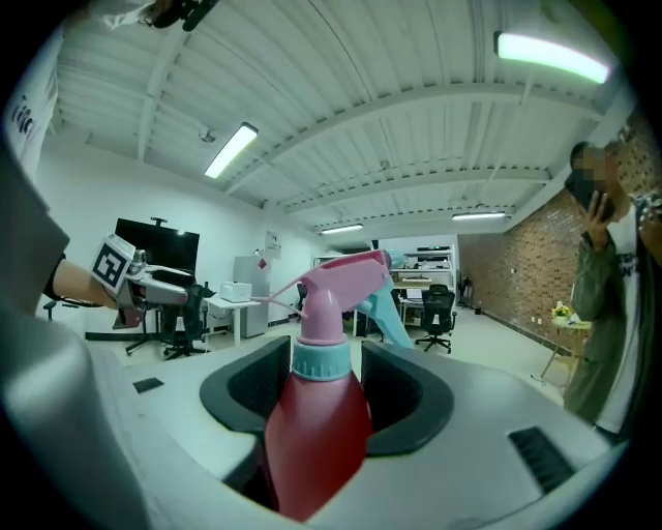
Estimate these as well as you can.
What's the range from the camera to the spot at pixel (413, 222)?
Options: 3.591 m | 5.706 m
3.591 m
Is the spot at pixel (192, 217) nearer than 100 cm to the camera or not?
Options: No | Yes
No
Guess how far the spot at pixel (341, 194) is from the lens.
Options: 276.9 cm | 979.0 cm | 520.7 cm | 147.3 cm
276.9 cm
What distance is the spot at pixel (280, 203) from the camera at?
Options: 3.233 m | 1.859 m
3.233 m
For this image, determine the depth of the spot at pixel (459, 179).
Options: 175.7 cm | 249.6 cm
175.7 cm
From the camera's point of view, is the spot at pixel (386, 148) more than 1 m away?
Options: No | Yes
Yes
